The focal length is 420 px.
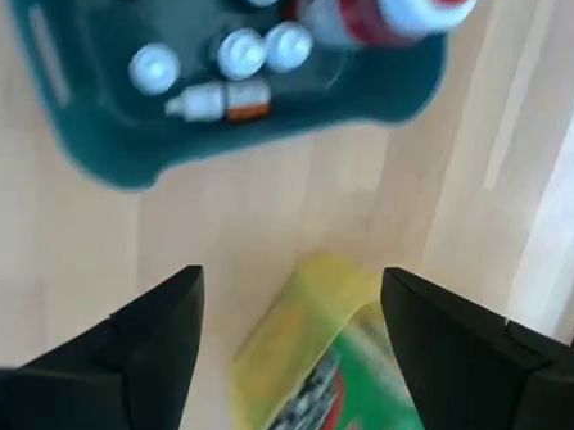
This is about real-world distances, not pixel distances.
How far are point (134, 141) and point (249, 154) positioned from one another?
0.217 ft

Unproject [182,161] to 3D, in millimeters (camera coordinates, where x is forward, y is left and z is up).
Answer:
(175, 44, 23)

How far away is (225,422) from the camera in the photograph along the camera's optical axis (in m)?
0.283

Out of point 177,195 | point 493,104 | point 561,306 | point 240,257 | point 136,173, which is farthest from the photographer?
point 561,306

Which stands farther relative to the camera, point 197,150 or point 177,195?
point 177,195

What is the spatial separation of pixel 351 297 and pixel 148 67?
5.61 inches

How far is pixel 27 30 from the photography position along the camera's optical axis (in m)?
0.134

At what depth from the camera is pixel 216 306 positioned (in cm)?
25.0

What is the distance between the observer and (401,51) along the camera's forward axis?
18.5cm

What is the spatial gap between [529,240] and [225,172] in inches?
9.60

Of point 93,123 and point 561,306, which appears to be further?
point 561,306

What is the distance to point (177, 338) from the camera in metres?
0.080

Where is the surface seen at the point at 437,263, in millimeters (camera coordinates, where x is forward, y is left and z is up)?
(302, -105, -34)

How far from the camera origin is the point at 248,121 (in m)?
0.195

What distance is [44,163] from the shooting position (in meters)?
0.190

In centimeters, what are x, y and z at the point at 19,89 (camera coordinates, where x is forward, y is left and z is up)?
(17.6, 11.8, 5.6)

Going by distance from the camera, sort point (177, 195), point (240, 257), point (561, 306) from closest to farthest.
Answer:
point (177, 195) < point (240, 257) < point (561, 306)

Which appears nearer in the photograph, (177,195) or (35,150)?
(35,150)

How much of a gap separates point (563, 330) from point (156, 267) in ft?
1.179

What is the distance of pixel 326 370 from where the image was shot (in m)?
0.194

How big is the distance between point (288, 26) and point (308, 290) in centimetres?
13.9

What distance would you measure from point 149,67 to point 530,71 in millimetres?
240

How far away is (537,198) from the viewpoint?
0.315 m
